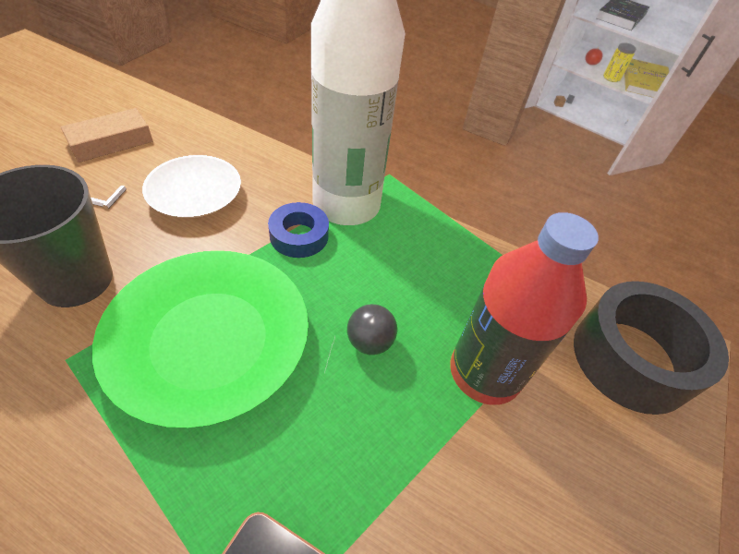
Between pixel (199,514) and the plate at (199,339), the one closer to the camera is pixel (199,514).
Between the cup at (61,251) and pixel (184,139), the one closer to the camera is the cup at (61,251).
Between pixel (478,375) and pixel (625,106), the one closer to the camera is pixel (478,375).
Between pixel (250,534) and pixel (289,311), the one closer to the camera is pixel (250,534).
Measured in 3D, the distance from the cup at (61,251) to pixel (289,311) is 18 centimeters.
